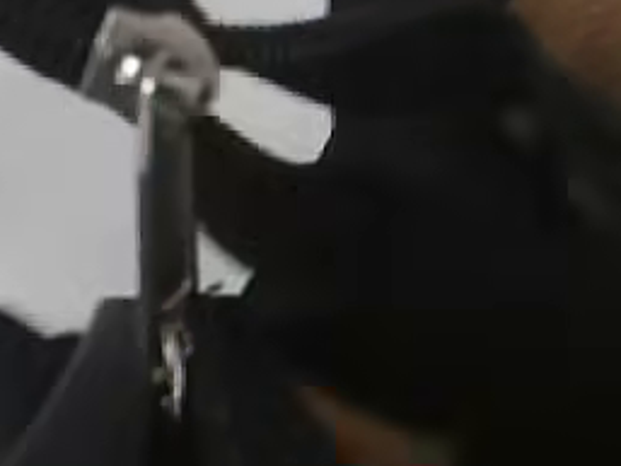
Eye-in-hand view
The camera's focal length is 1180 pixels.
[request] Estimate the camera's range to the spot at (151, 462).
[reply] roughly 8.9 cm
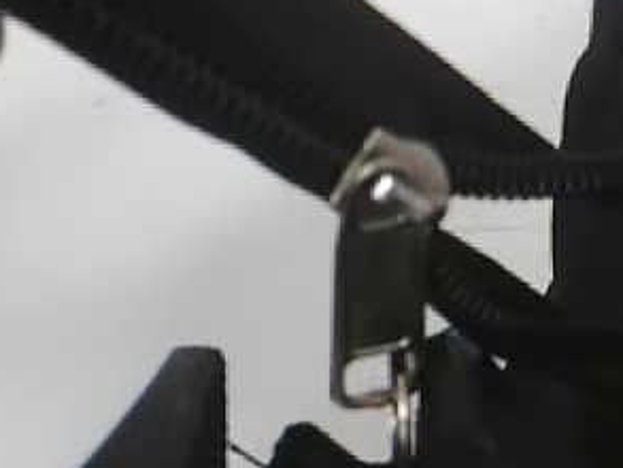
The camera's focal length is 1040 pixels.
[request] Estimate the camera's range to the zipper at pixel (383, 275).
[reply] roughly 11.0 cm
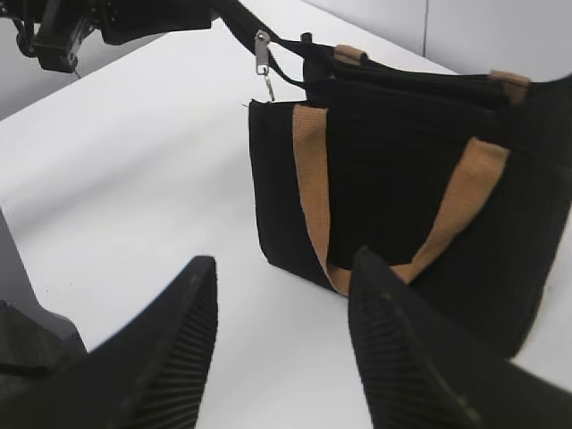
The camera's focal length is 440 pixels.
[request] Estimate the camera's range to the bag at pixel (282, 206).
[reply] roughly 37.1 cm
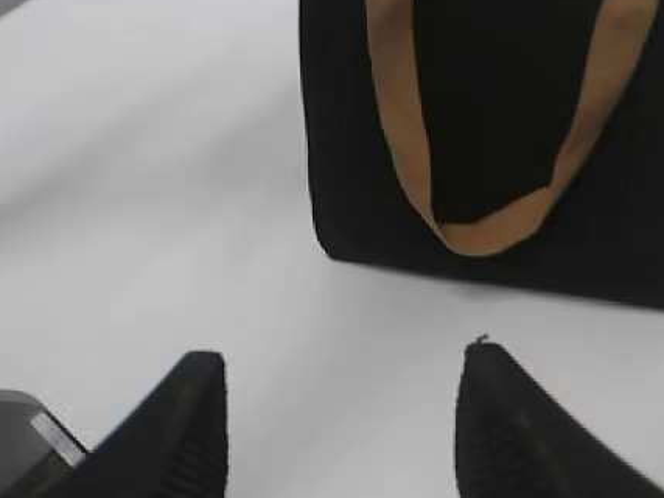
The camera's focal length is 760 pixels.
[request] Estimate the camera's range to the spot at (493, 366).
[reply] roughly 10.8 cm
